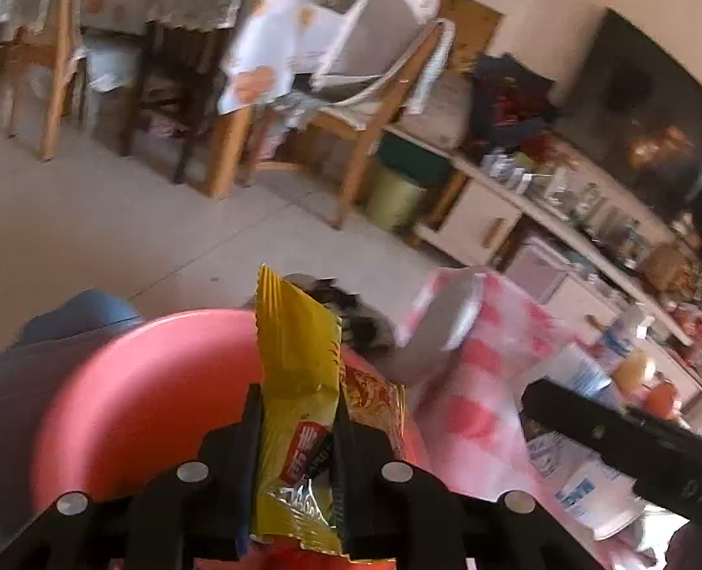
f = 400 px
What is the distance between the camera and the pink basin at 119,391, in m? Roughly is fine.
0.21
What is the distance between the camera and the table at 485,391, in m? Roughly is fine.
0.40
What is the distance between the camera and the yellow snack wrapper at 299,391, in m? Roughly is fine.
0.10
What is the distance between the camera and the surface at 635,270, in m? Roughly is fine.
1.57
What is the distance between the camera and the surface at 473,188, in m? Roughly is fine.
1.52
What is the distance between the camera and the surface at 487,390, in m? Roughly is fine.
0.40
